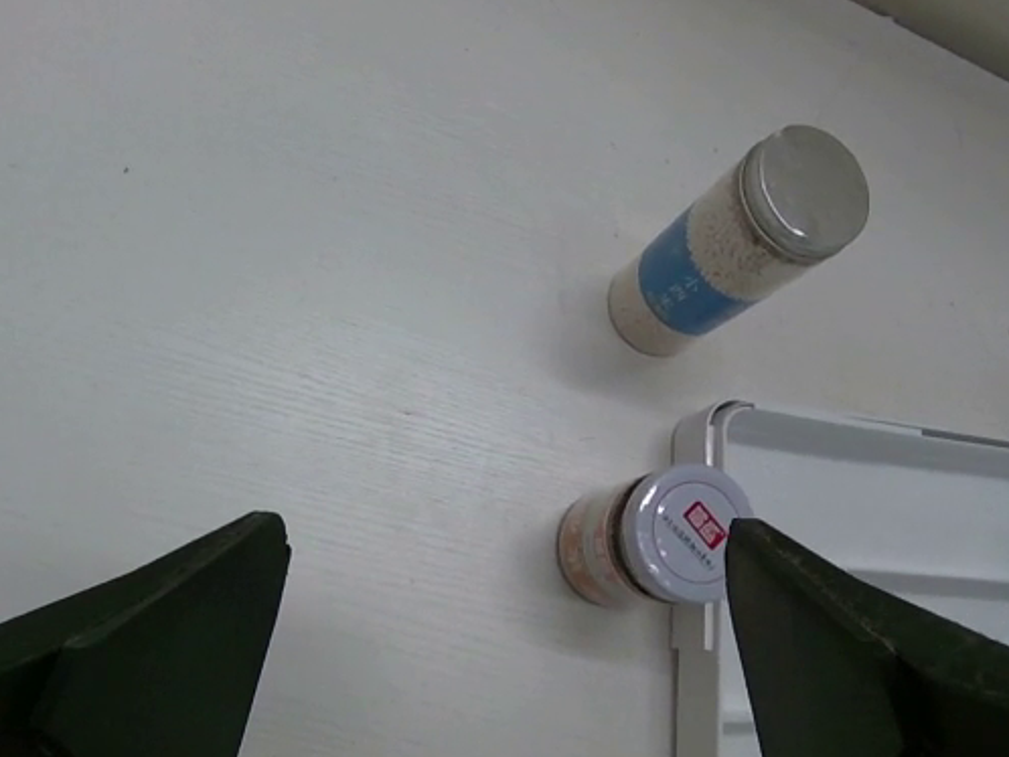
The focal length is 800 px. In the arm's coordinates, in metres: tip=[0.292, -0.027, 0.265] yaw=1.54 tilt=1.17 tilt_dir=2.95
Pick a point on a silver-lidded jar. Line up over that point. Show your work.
Silver-lidded jar: at (785, 209)
Spot straight below the gripper: (334, 606)
Gap right in the image ≈ 0.153 m
Gap up in the image ≈ 0.156 m
Image right, in the arm's axes = (cos(yaw), sin(yaw)) = (cos(1.54), sin(1.54)) = (0.031, 1.000)
Image up, in the arm's axes = (-sin(yaw), cos(yaw)) = (-1.000, 0.031)
Move = gap right * image right + gap up * image up = 0.153 * (0.031, 1.000) + 0.156 * (-1.000, 0.031) = (-0.151, 0.158) m
New position = tip + move = (0.292, -0.027) + (-0.151, 0.158) = (0.141, 0.131) m
Distance to move = sqrt((-0.151)^2 + 0.158^2) = 0.219 m
Lined up already (within 0.02 m)? 0.219 >= 0.02, so no
